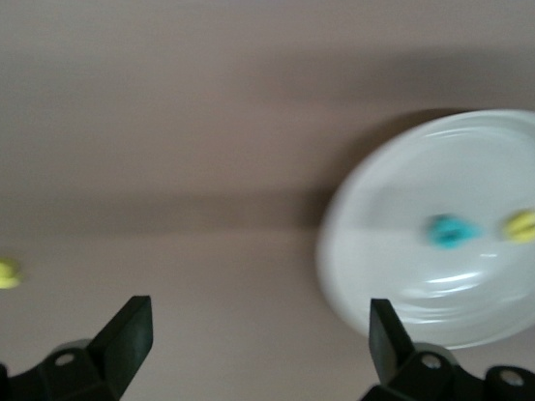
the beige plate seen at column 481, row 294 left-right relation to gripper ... Right.
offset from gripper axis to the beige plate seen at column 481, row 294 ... Right by 0.167 metres, down by 0.056 metres.
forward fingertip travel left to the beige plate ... 0.129 metres.
